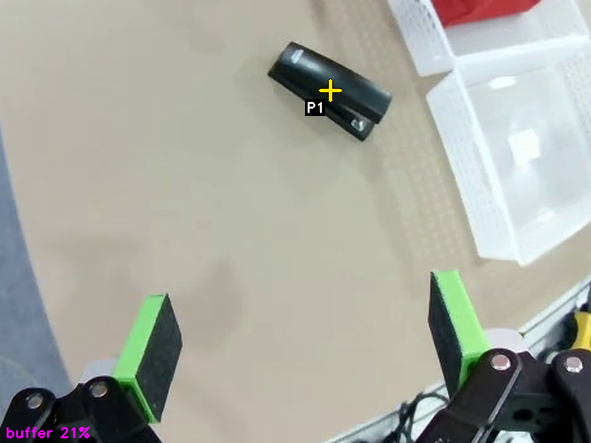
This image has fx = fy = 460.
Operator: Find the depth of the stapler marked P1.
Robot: 42.2 cm
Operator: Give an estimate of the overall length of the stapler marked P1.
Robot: 11.1 cm
